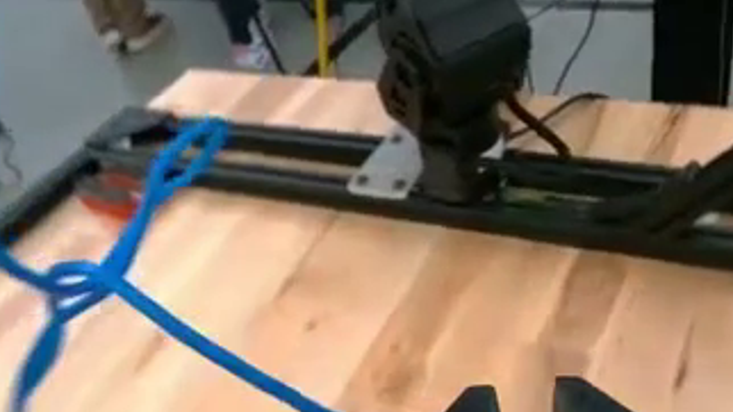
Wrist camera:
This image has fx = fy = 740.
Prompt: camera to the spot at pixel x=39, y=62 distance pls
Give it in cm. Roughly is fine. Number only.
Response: 309

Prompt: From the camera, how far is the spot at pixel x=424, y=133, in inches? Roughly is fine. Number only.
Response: 19

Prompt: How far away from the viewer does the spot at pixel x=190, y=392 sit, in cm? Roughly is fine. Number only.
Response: 46

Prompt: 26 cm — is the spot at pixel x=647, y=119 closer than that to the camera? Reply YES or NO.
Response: NO

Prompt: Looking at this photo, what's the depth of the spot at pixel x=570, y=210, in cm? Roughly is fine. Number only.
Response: 48

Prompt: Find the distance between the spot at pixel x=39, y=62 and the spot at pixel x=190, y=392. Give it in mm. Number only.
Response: 2939

